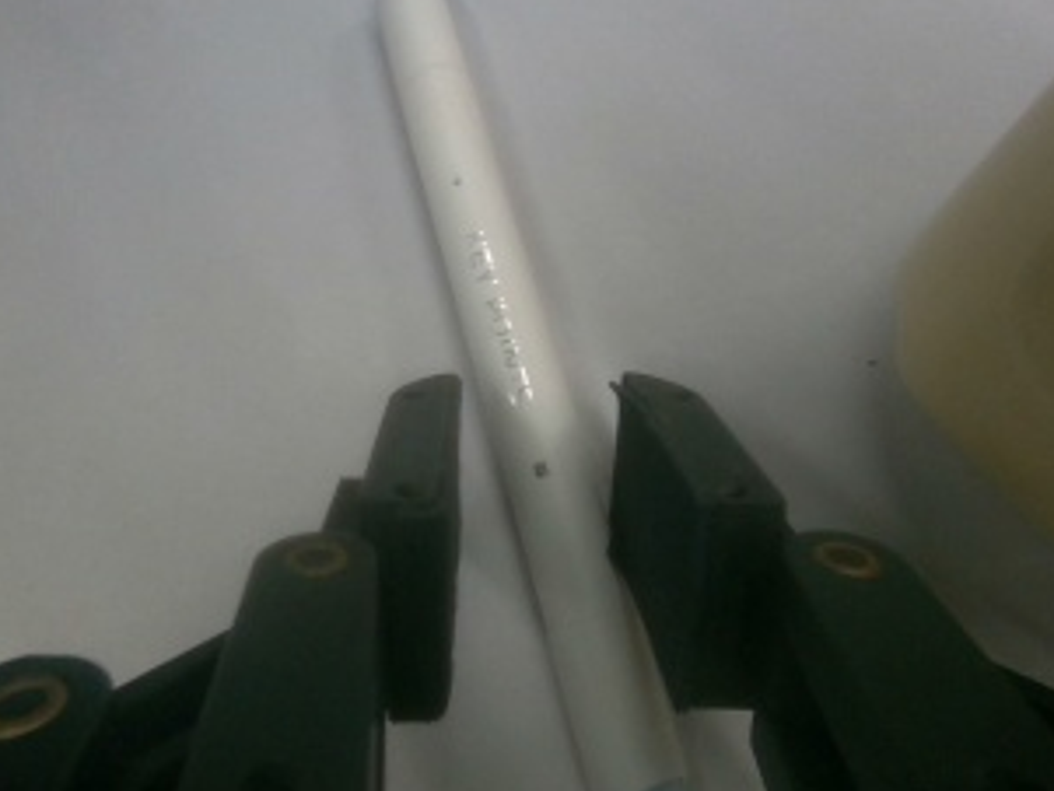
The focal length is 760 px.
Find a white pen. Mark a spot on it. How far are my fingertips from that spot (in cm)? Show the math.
Where the fingertips would meet: pixel (531, 429), depth ≈ 11.2 cm
White pen: pixel (614, 705), depth ≈ 9.9 cm
Forward = object depth - fingertip depth = 9.9 - 11.2 = -1.3 cm
Right of the fingertips ≈ 1.0 cm
Down from the fingertips ≈ 3.5 cm
Distance = √(forward² + right² + down²) = √((-1.3)² + 1.0² + 3.5²) = 3.9 cm
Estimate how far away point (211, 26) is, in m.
0.150
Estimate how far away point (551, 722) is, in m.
0.108
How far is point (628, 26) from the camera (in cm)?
14.2
